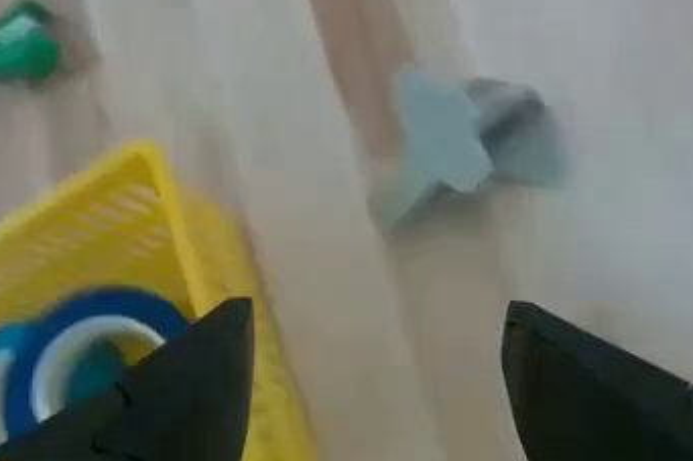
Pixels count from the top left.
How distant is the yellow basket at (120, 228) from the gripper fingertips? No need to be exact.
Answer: 0.13 m
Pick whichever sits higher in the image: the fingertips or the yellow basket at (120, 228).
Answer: the yellow basket at (120, 228)
